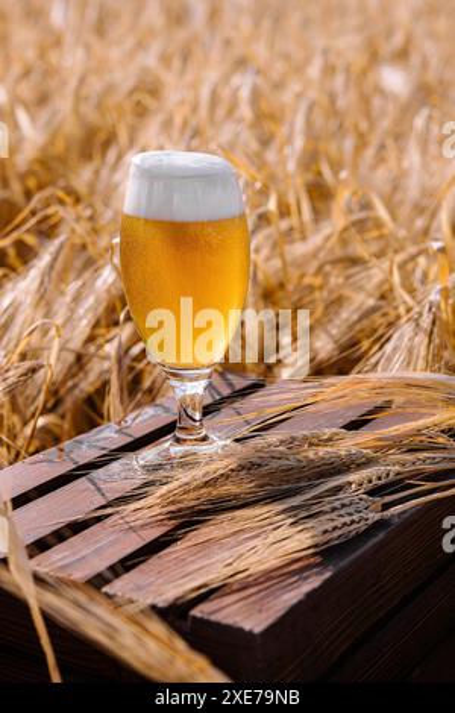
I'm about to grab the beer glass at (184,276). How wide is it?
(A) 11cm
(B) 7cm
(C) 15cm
B
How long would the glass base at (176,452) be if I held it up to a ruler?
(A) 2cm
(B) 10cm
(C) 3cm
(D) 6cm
D
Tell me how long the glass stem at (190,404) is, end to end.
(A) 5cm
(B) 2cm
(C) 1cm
A
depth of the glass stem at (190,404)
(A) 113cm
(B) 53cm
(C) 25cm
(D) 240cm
A
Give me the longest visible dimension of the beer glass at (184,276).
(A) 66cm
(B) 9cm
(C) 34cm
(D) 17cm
D
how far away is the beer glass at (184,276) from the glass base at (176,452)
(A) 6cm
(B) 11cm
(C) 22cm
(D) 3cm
B
